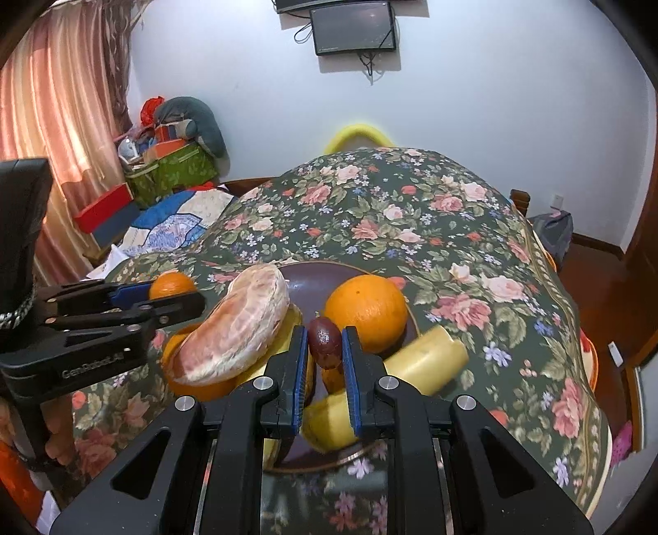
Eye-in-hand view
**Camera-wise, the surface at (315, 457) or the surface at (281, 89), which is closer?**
the surface at (315, 457)

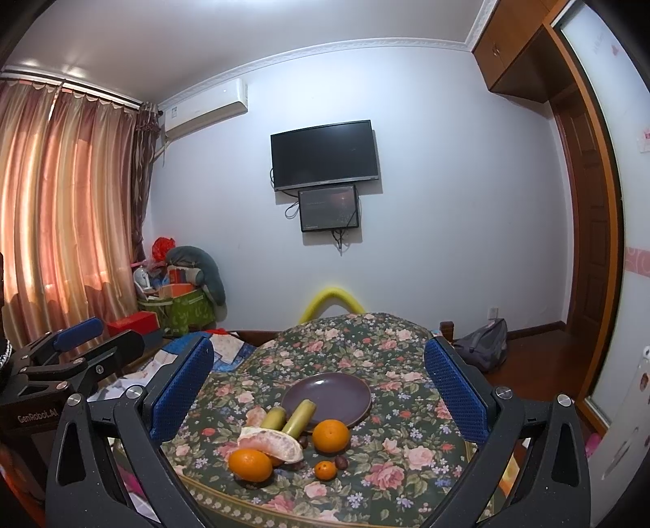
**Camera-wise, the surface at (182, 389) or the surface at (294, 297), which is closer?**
the surface at (182, 389)

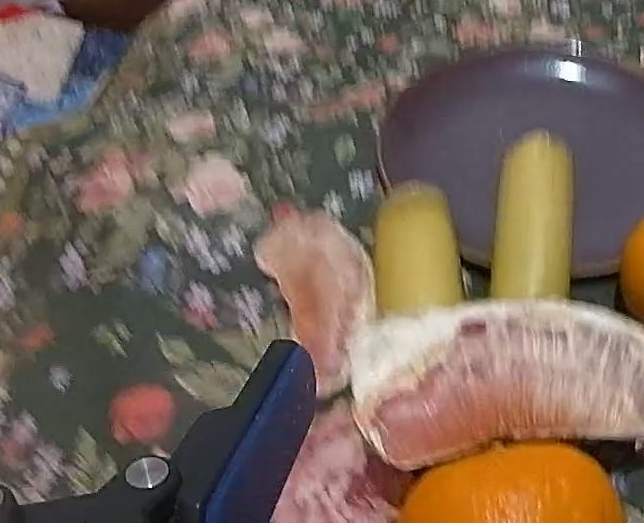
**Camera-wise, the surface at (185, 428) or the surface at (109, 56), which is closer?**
the surface at (185, 428)

